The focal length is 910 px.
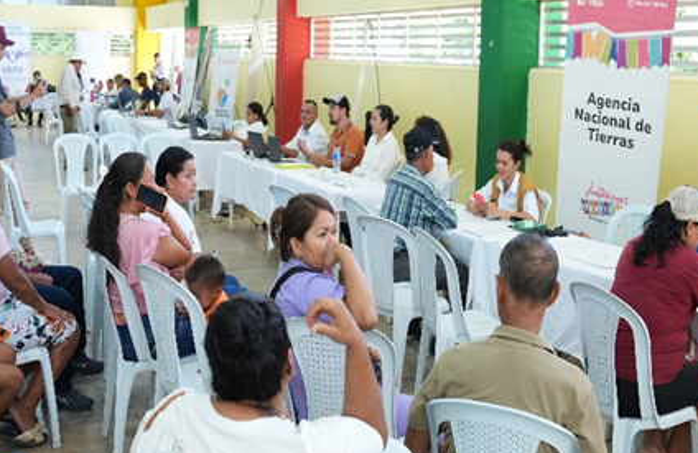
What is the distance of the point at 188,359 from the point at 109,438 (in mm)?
634

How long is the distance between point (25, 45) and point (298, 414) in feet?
53.0

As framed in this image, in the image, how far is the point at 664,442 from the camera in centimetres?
343

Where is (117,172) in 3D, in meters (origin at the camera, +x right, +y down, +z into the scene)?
(-0.91, -0.22, 3.65)

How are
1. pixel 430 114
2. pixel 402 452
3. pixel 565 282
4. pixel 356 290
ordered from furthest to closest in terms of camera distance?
pixel 430 114, pixel 565 282, pixel 356 290, pixel 402 452

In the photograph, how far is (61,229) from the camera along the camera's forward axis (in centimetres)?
588

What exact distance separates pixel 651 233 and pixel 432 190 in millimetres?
1706

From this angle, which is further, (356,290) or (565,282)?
(565,282)

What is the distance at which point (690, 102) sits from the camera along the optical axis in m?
5.80

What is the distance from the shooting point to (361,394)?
2.08 metres

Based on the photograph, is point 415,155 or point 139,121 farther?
point 139,121

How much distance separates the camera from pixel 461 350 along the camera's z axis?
2218 millimetres

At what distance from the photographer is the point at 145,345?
3.61m

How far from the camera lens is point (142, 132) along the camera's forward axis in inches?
420

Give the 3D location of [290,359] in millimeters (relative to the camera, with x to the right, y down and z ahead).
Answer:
(-111, 255, 1778)

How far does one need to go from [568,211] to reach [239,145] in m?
4.05

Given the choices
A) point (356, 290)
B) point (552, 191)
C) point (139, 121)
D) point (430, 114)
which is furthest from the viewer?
point (139, 121)

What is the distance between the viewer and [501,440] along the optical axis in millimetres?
2080

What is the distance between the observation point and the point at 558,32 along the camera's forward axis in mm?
7201

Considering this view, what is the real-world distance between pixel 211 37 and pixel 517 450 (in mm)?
10631

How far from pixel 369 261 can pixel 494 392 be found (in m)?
2.45

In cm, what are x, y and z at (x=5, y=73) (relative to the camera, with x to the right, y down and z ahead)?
(-615, -276, 1674)

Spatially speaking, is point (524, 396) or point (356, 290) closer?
point (524, 396)
